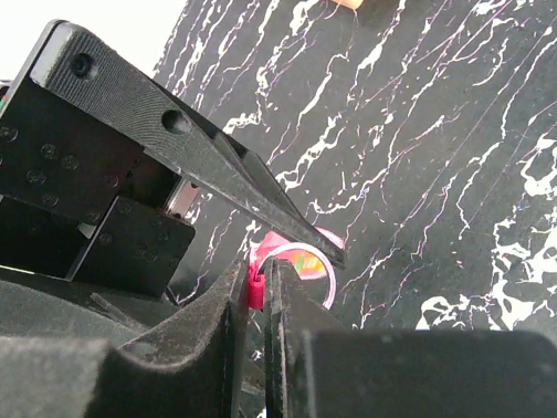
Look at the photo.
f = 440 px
Measure pixel <226, 232> to pixel <90, 4>, straight line.
(A) 815 millimeters
(B) 1656 millimeters
(C) 402 millimeters
Answer: (C) 402 millimeters
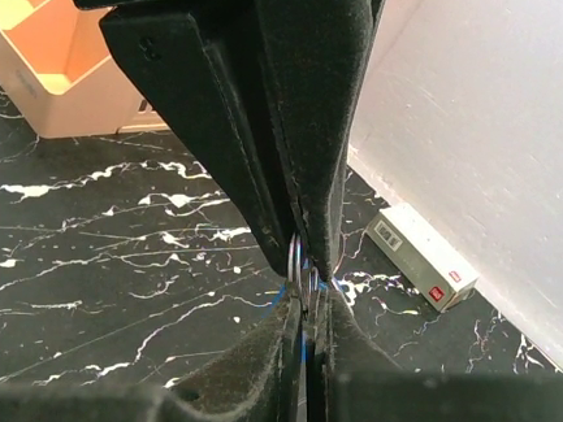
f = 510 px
Measure pixel <473, 296> to pixel <108, 196>, straight line.
(A) 2050 millimeters
(B) 1166 millimeters
(C) 663 millimeters
(D) 377 millimeters
Answer: (D) 377 millimeters
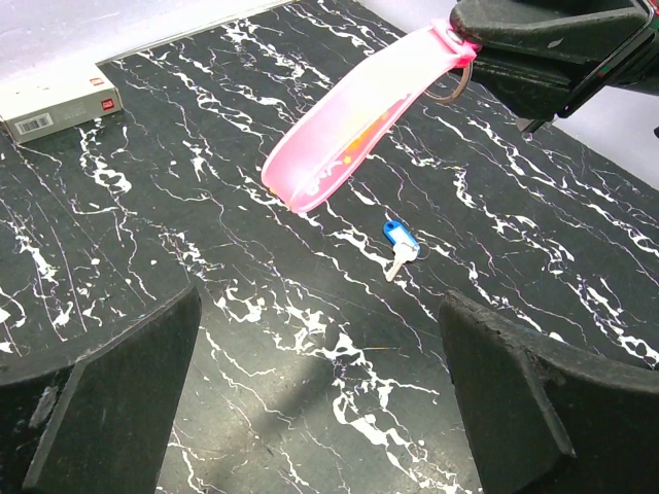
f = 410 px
Measure pixel <92, 449> to pixel <505, 57>, straight line.
(A) 65 millimeters
(B) 93 millimeters
(C) 188 millimeters
(D) 132 millimeters
Answer: (C) 188 millimeters
